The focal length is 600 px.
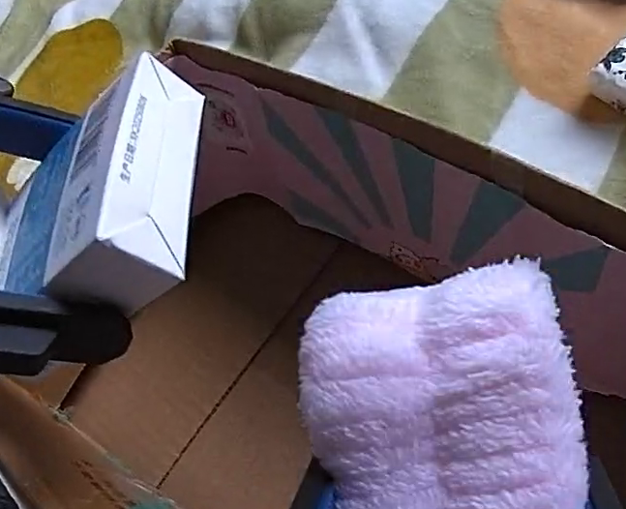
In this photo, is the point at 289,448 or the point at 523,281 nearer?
the point at 523,281

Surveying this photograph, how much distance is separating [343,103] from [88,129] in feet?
0.31

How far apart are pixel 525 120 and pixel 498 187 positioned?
0.15 meters

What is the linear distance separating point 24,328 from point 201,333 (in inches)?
6.25

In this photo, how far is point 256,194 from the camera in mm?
318

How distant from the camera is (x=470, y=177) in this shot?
18.8 centimetres

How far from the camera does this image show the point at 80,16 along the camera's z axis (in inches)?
18.88

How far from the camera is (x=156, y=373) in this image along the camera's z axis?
0.923 feet

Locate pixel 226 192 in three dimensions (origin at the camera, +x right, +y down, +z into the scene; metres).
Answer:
(-0.046, -0.033, 0.315)

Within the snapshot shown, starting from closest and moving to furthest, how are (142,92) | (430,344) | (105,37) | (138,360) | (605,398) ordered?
(430,344)
(142,92)
(605,398)
(138,360)
(105,37)

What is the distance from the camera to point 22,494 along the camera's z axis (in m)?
0.16

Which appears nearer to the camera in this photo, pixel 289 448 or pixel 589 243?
pixel 589 243

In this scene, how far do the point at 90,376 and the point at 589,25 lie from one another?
34.5 centimetres

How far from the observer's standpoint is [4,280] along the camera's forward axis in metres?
0.16

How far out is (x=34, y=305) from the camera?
0.13 meters

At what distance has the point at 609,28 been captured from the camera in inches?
12.24

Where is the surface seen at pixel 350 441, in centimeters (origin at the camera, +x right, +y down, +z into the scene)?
(0.6, 3.3, 10.3)

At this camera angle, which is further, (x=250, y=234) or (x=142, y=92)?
(x=250, y=234)

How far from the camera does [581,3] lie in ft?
1.07

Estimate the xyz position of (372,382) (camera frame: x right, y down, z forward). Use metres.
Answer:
(0.010, 0.023, 0.103)

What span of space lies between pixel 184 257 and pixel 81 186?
3.4cm

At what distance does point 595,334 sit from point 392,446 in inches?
4.76

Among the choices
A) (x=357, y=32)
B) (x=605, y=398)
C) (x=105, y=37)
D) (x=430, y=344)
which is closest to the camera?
(x=430, y=344)
